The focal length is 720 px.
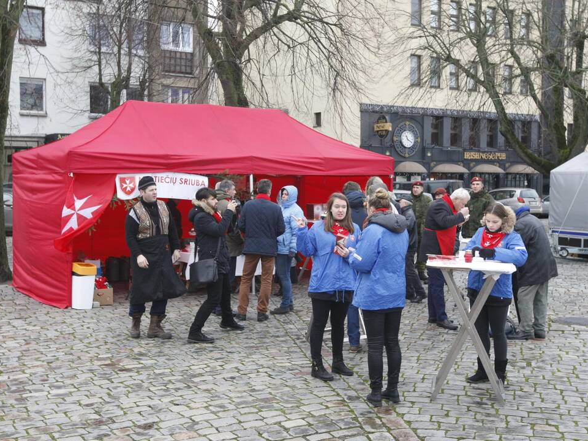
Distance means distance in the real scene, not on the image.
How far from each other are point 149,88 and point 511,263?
2343 cm

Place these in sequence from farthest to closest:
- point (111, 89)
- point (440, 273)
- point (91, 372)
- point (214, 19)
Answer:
point (111, 89) > point (214, 19) > point (440, 273) > point (91, 372)

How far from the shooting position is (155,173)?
34.4 ft

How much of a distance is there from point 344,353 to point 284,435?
2.57 metres

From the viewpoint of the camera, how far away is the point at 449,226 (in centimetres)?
862

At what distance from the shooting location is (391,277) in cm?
564

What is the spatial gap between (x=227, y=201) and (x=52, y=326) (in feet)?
8.75

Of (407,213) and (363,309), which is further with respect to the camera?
(407,213)

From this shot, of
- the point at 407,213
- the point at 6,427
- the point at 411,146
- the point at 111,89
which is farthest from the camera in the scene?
the point at 411,146

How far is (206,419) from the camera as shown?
17.5 ft

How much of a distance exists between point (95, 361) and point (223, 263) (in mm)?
1757

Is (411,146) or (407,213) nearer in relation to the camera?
(407,213)

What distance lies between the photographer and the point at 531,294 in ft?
26.5

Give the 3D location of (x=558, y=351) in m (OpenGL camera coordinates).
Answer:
(2.83, -1.40, -7.71)

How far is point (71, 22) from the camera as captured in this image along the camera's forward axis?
3134cm

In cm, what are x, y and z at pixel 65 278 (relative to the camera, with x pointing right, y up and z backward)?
(-323, -82, -1011)

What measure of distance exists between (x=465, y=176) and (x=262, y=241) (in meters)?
33.2

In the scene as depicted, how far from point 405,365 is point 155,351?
8.50 ft

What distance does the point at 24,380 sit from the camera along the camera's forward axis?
6.40 meters

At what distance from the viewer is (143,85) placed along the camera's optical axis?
25812mm

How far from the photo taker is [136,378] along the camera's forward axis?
6472mm

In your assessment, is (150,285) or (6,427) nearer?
(6,427)

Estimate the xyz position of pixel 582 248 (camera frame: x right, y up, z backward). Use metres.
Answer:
(6.63, -0.65, -16.51)
